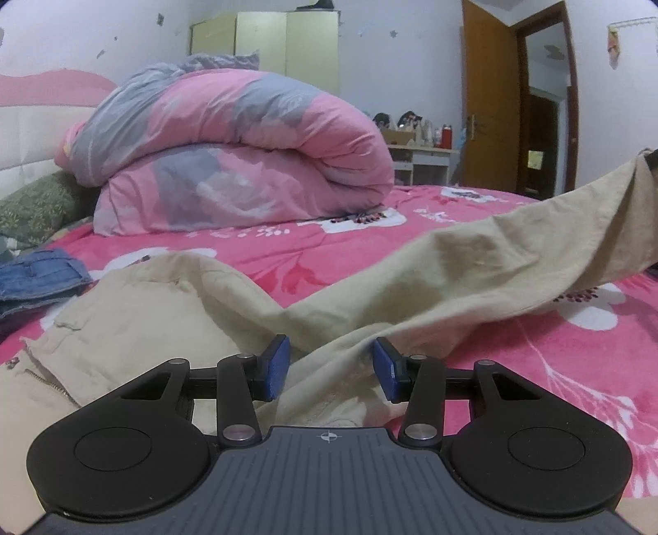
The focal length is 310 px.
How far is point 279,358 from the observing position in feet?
0.39

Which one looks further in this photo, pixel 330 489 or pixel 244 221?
pixel 244 221

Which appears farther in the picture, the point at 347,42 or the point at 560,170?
the point at 560,170

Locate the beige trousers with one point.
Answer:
(411, 284)

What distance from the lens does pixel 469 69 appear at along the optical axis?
175.9 centimetres

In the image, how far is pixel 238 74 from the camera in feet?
1.76

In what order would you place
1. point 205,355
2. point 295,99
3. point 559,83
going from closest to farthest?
point 205,355, point 295,99, point 559,83

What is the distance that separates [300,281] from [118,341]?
212 millimetres

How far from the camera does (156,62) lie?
49.48 inches

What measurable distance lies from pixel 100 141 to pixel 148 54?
123.6 centimetres

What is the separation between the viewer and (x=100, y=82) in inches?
31.98

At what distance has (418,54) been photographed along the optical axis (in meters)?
1.97

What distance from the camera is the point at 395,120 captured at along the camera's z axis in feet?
7.06

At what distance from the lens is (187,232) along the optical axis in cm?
54.4

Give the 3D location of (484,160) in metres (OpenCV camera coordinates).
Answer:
(1.179, -0.843, 2.027)

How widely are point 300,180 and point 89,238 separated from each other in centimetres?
47.4

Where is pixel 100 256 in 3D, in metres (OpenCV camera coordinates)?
(-0.390, -0.025, 0.419)

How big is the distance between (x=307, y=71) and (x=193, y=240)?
177.3cm
